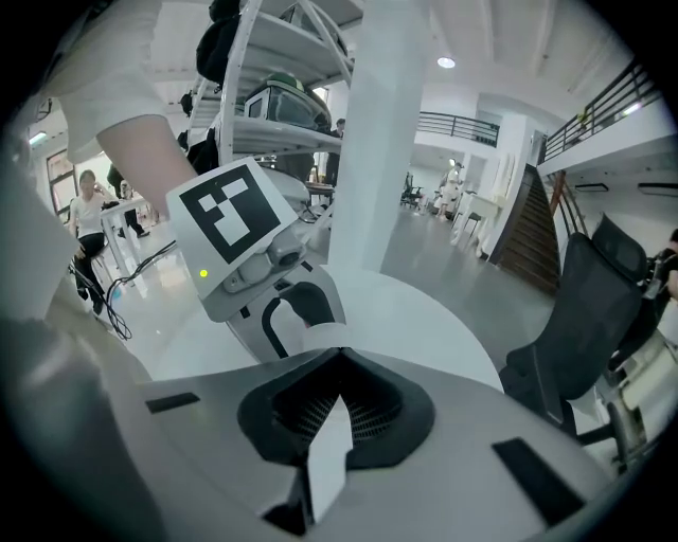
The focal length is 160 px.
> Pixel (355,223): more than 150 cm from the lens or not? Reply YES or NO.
NO
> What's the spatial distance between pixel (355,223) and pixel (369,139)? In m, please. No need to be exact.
About 0.33 m, straight-line.
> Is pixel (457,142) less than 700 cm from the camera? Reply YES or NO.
YES
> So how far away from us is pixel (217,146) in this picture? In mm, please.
About 309 mm from the camera.
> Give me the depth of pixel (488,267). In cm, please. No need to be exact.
Pixel (488,267) sits about 161 cm away.
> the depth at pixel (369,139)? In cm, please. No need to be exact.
I'd estimate 48 cm.
